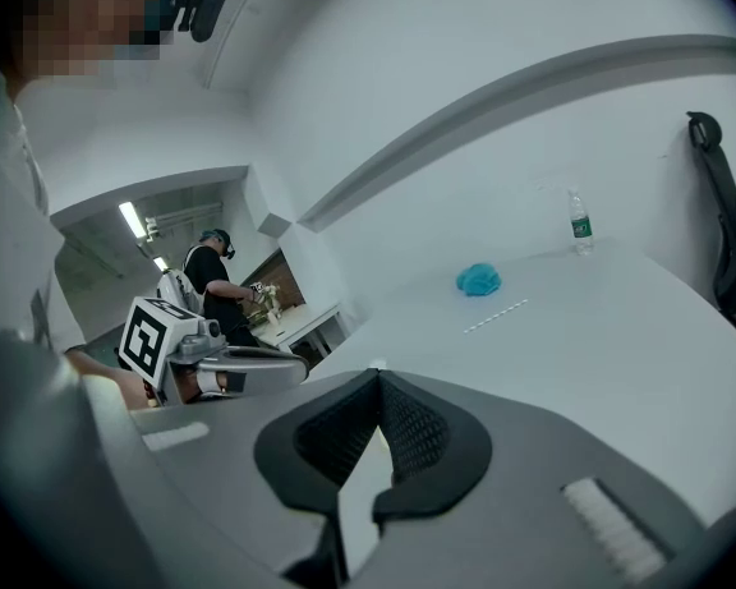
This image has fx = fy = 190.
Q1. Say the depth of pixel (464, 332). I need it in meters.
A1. 0.448

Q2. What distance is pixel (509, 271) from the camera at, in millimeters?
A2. 622

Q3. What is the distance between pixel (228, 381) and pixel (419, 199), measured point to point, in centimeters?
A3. 108.5

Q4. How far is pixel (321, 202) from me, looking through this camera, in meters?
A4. 1.297

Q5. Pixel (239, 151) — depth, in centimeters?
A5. 126.4

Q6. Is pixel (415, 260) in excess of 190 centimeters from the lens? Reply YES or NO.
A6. NO

